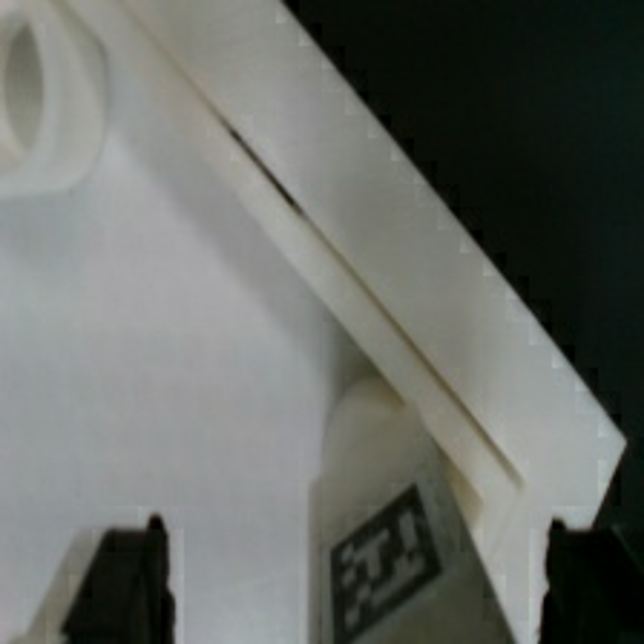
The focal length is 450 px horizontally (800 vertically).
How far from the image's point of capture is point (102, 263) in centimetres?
13.4

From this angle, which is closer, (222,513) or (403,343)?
(403,343)

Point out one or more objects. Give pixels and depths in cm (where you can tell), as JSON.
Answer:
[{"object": "wide white tray", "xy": [173, 375], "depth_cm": 13.9}, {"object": "round corner socket", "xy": [41, 102]}, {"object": "white leg", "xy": [389, 553], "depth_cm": 8.5}]

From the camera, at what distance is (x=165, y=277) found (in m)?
0.135

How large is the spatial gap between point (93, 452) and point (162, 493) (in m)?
0.022

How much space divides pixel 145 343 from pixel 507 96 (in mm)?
115

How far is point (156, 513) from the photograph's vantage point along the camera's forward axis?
144mm

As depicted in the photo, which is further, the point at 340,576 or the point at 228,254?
the point at 228,254

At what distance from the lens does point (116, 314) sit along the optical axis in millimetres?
136

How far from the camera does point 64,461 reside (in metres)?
0.141

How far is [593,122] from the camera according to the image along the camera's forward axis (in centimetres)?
13.5

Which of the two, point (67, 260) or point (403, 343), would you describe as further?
point (67, 260)

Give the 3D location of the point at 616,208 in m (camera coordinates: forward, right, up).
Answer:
(0.138, 0.088, 0.019)

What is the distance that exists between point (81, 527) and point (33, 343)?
35 mm

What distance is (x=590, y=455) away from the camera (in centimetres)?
11.8

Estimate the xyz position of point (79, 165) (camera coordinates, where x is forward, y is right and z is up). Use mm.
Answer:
(122, -66, 23)

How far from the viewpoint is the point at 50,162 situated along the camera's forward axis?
11.2 cm
